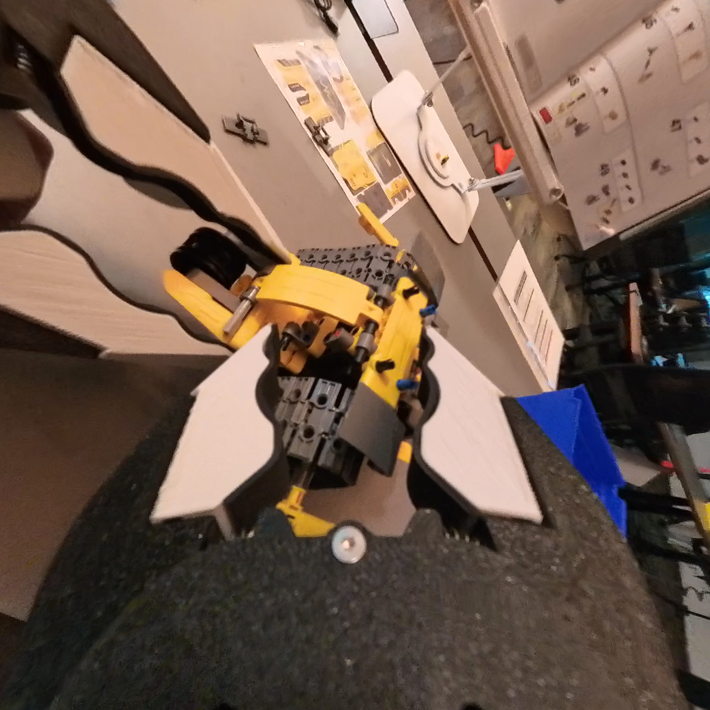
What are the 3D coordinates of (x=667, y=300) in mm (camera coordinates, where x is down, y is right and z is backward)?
(-683, 3886, -3702)

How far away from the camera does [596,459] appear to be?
18.48 inches

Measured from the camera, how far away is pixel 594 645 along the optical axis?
0.136 ft

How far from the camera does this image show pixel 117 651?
41mm

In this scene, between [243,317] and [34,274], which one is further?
[243,317]

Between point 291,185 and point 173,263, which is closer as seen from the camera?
point 173,263

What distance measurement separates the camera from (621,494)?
119.94 inches

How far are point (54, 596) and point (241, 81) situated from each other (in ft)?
1.15

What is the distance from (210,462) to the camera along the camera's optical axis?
70 millimetres

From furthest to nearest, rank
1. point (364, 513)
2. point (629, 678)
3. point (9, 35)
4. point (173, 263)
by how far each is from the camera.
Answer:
1. point (364, 513)
2. point (173, 263)
3. point (9, 35)
4. point (629, 678)

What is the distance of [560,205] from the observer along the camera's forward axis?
1.140ft

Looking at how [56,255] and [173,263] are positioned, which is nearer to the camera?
[56,255]

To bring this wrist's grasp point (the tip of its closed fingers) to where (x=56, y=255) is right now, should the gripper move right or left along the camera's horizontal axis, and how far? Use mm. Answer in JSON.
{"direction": "left", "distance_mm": 90}

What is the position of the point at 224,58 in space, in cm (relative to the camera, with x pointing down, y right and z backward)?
(-24.8, -10.9, -24.9)

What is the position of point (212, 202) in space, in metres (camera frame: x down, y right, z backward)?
(-0.062, -0.057, -0.120)

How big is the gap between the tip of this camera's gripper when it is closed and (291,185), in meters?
0.20

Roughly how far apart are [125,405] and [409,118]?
48.8 centimetres

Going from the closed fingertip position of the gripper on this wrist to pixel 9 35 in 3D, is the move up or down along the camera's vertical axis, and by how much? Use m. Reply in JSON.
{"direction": "up", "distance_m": 0.068}

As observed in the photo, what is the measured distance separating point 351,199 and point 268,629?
1.150 feet

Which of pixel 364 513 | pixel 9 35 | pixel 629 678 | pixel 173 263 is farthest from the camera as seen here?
pixel 364 513

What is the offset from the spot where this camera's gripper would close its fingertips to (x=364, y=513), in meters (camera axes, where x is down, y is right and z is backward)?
(0.157, 0.008, -0.116)

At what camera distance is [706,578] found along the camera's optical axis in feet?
9.67

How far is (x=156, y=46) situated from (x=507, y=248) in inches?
23.05

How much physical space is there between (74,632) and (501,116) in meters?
0.45

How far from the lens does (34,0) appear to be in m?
0.08

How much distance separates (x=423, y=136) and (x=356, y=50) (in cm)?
13.0

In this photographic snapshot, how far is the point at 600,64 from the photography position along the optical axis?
27.3 centimetres
